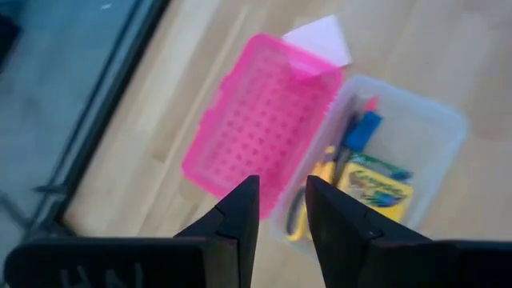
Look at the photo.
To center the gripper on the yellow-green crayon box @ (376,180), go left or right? Right.
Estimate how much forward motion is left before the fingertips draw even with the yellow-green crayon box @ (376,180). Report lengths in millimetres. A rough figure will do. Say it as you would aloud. One hundred forty-nine millimetres.
